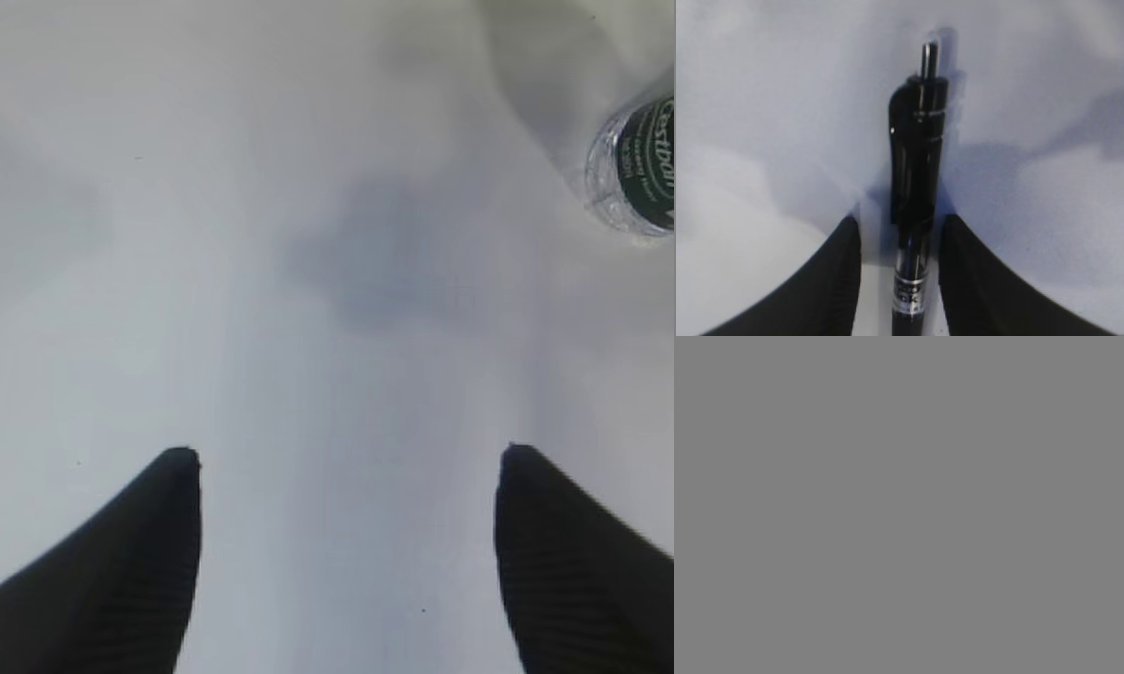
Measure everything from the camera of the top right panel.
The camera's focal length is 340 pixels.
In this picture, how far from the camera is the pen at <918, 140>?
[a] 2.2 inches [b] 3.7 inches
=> b
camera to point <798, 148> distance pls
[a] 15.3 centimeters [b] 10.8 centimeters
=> b
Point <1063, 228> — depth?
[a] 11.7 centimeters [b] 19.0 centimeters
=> a
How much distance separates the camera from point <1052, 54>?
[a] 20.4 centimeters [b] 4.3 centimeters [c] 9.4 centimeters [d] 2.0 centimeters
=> c
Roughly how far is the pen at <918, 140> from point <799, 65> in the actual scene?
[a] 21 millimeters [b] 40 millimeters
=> b
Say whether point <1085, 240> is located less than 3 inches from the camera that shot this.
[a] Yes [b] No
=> b
